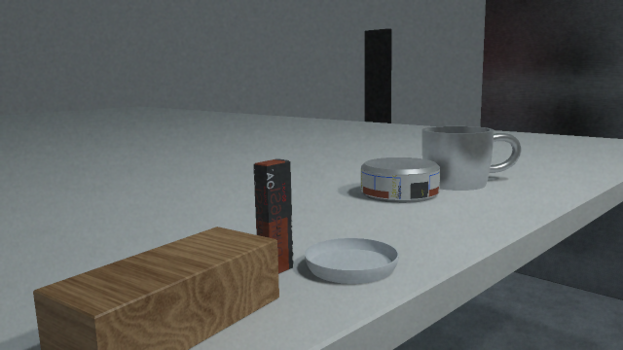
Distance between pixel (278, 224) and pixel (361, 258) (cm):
6.9 cm
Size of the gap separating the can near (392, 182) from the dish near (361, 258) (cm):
14.8 cm
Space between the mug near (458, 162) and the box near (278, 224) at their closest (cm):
27.6 cm
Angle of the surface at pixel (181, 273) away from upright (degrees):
89°
